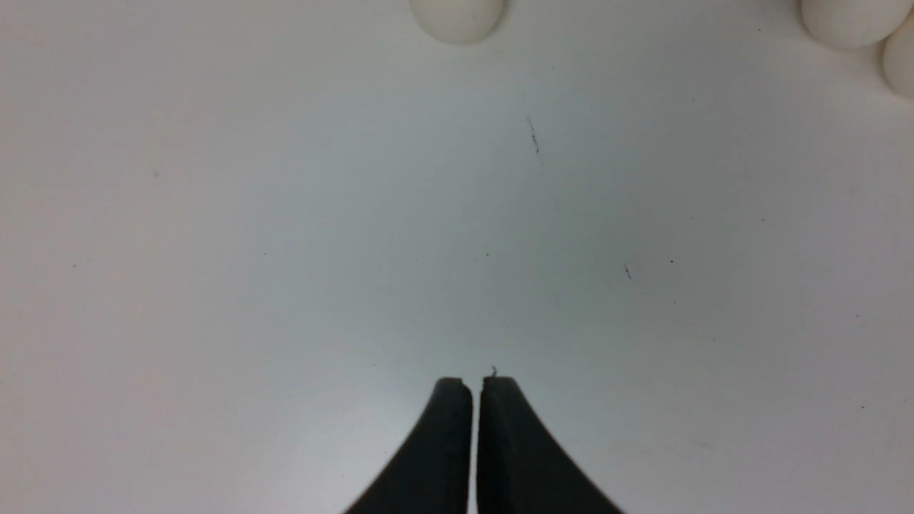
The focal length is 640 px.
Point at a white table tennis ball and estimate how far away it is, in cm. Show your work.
Location: (455, 26)
Edges: (417, 21), (497, 21)
Size in the image = 497 - 417 = 80 px
True size: about 3.4 cm
Distance from the camera = focal length * true size / size in the image = 640 * 3.4 / 80 = 27.2 cm
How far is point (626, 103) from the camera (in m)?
0.284
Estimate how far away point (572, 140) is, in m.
0.283
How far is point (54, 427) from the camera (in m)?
0.278
